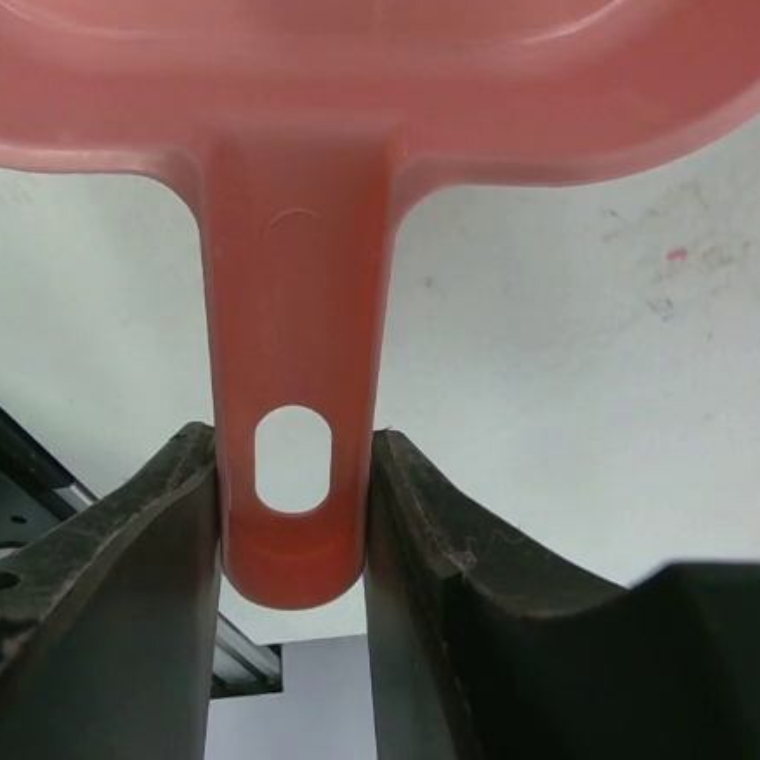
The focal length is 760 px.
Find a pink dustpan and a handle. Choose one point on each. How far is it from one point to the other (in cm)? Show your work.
Pink dustpan: at (314, 73), depth: about 11.0 cm
Handle: at (294, 209), depth: about 10.2 cm
Difference across the image: about 2.2 cm
Depth difference = 11.0 - 10.2 = 0.8 cm
Distance = sqrt(difference across the image^2 + depth difference^2) = sqrt(2.2^2 + 0.8^2) = 2.3 cm
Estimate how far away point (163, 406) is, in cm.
25.6
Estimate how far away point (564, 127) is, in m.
0.099
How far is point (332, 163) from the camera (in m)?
0.100
